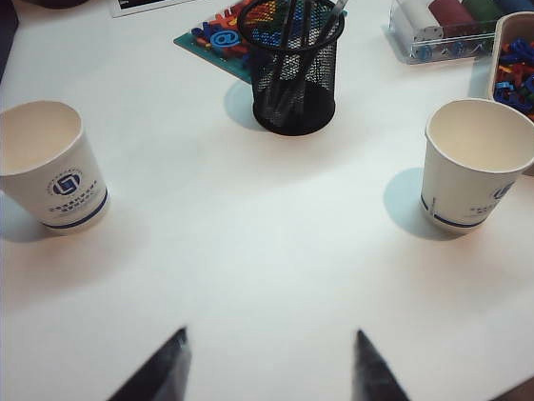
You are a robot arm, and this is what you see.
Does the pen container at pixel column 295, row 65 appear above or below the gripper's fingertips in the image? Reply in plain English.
In the image, the pen container at pixel column 295, row 65 is above the gripper's fingertips.
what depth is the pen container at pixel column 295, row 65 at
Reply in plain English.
In camera coordinates, the pen container at pixel column 295, row 65 has a depth of 0.350 m.
